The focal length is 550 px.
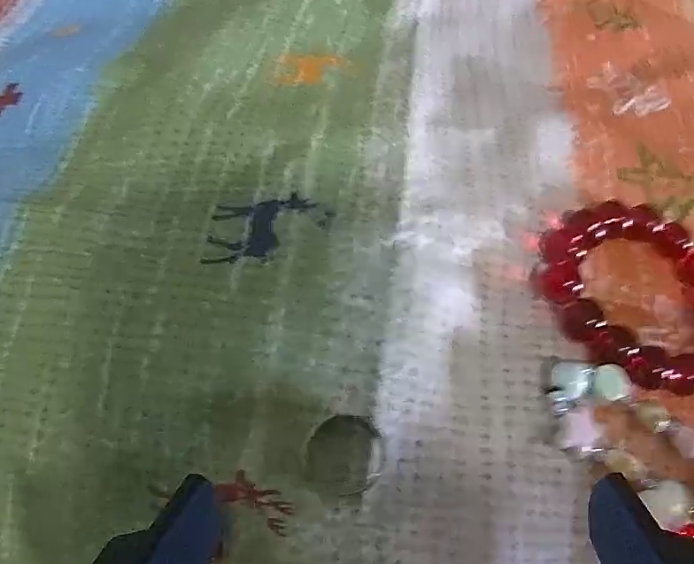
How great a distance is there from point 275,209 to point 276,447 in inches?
2.79

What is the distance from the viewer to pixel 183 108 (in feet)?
0.603

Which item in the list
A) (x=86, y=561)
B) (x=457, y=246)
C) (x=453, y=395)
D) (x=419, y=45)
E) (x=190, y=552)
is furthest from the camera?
(x=419, y=45)

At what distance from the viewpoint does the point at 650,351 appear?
14.3 cm

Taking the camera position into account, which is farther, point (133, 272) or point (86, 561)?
point (133, 272)

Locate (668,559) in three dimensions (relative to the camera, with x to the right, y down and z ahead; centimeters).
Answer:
(5.1, 4.3, 6.7)

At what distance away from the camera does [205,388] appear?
0.434ft

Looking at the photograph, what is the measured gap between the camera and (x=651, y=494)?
4.83 inches

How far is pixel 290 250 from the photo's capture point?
154 mm

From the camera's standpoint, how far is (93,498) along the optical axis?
4.57 inches

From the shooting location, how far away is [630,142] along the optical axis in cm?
19.8

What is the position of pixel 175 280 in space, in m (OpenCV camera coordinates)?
(-0.048, -0.001, 0.148)

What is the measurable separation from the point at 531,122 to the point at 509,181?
3.7 cm

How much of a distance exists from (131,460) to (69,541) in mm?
27

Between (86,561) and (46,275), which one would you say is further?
(46,275)

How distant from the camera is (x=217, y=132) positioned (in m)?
0.178

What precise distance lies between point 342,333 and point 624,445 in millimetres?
85

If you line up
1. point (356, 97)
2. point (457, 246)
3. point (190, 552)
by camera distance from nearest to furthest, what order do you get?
point (190, 552), point (457, 246), point (356, 97)

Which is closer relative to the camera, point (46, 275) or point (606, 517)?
point (606, 517)

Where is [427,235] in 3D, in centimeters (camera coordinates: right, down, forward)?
(2.4, -1.4, 16.1)

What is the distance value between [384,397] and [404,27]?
0.166m

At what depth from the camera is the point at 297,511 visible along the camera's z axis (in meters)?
0.118

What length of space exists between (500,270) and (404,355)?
0.136ft
